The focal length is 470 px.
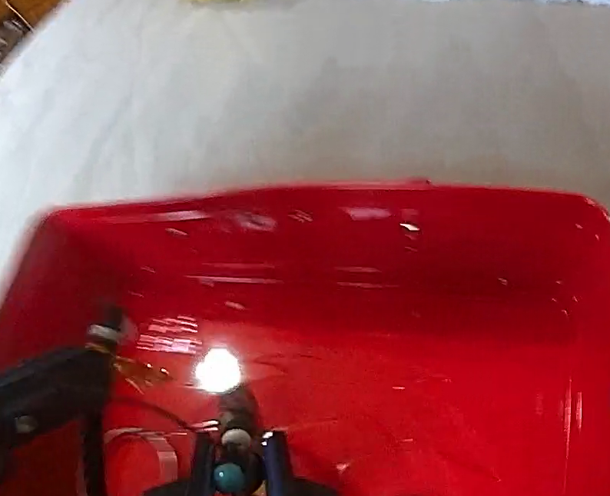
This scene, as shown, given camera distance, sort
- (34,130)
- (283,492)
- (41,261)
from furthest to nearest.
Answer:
(34,130) > (41,261) > (283,492)

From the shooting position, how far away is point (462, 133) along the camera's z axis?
0.26m

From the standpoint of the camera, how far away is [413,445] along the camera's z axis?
169mm

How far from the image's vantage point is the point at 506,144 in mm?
247

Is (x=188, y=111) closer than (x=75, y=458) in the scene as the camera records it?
No

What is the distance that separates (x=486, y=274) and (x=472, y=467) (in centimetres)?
7.6

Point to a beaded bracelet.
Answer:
(228, 479)

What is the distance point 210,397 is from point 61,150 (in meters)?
0.28

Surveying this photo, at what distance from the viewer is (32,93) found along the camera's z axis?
0.47m

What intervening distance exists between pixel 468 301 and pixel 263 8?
1.143 feet

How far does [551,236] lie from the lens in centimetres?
15.4

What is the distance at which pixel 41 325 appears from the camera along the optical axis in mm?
206

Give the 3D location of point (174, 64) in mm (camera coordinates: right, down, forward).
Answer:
(-109, -168, 390)

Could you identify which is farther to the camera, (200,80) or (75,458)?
(200,80)

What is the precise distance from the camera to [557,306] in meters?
0.18

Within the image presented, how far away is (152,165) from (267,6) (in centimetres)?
21.8

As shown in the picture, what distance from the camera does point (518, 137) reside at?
249mm

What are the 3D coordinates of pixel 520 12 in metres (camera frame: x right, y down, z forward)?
(0.180, -0.199, 0.327)
